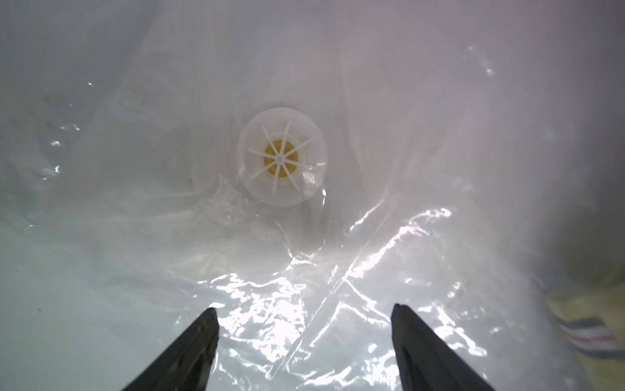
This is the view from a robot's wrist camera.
### How far left or right, up or down, and forward or back must the fingertips move to reach the round white valve @ [282, 156]?
1) left 0.02 m; up 0.05 m; forward 0.07 m
2) left 0.02 m; down 0.05 m; forward 0.07 m
1

